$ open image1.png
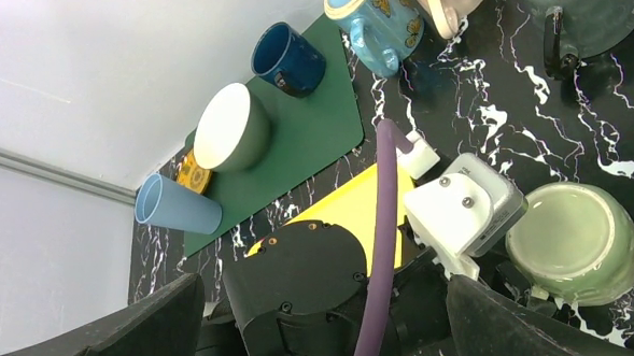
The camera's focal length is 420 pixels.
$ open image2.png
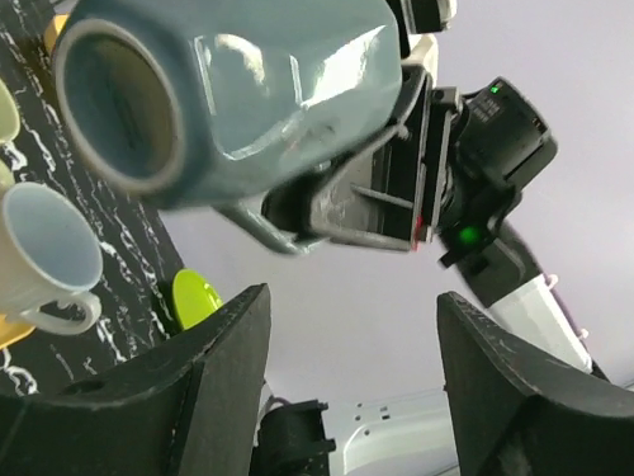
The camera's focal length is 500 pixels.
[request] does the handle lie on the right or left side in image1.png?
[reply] Right.
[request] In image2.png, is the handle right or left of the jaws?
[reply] Left.
